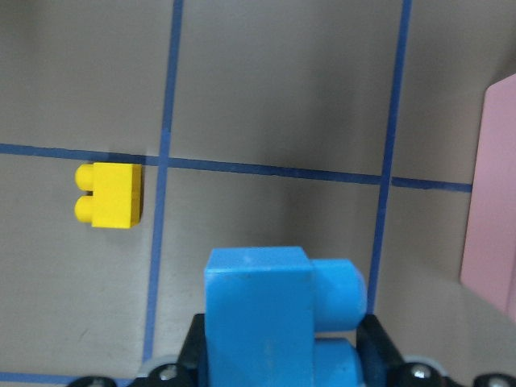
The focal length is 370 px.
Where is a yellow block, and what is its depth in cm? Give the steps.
Position in the image: (111, 207)
Opposite edges: (106, 226), (109, 163)
Size in pixels = sqrt((109 - 106)**2 + (226 - 163)**2) = 63 px
Physical size ~ 6.3 cm
Distance = focal length * physical size / size in pixels = 370 * 6.3 / 63 = 37.0 cm
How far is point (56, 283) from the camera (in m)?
0.393
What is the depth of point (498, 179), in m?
0.379
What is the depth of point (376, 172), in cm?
40.9
